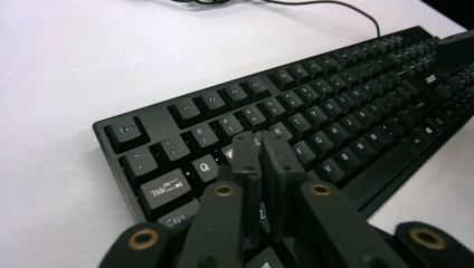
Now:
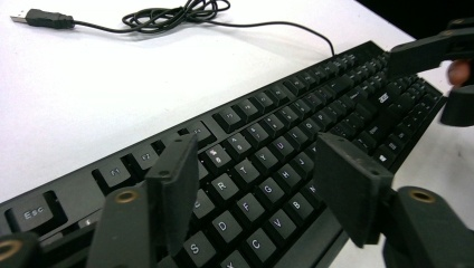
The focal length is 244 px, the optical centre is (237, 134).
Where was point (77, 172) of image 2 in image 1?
[156, 105]
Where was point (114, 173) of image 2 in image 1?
[187, 109]
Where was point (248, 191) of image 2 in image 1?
[301, 139]
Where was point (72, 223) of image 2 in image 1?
[155, 143]
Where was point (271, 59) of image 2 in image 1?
[317, 37]
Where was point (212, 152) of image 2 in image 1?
[269, 103]
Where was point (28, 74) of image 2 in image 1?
[107, 31]
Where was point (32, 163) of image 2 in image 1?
[115, 100]
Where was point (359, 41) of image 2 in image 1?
[407, 25]
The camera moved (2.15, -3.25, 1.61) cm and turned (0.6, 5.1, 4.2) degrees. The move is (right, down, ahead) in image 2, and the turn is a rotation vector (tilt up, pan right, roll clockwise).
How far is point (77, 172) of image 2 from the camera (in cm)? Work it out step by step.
In image 1: (156, 105)
Lens distortion: small
Corrected for the turn = (156, 105) rotated by (-0.6, -5.1, -4.2) degrees = (129, 114)
Parallax in y = 114 - 172 = -58 px
Pixels from centre = 114 - 134 = -20 px
Depth = (focal length · move down - pixels from centre · move ahead) / parallax = (244 · (-3.25) - (-20) · 1.61) / (-58) = (-793 - (-32.2)) / (-58) = -760.8 / (-58) = 13.1 cm
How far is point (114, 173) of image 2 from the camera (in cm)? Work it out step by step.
In image 1: (187, 109)
Lens distortion: small
Corrected for the turn = (187, 109) rotated by (-0.6, -5.1, -4.2) degrees = (162, 116)
Parallax in y = 116 - 173 = -57 px
Pixels from centre = 116 - 134 = -18 px
Depth = (focal length · move down - pixels from centre · move ahead) / parallax = (244 · (-3.25) - (-18) · 1.61) / (-57) = (-793 - (-28.98)) / (-57) = -764.02 / (-57) = 13.4 cm
